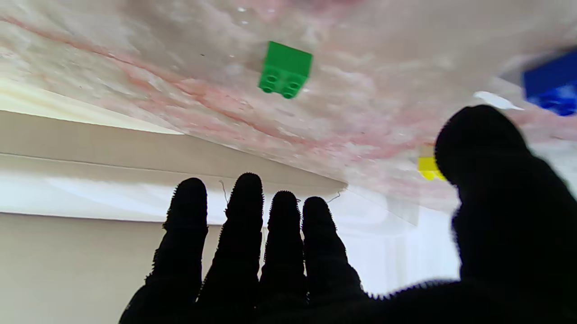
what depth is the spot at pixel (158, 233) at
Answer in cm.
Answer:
36.7 cm.
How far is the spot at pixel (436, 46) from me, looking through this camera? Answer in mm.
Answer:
145 mm.
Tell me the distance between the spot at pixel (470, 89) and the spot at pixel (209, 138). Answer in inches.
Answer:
14.0 in.
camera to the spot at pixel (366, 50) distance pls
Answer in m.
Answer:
0.159 m.
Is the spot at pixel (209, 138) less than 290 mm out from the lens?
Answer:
No.
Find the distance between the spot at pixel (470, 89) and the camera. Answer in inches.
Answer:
7.0 in.
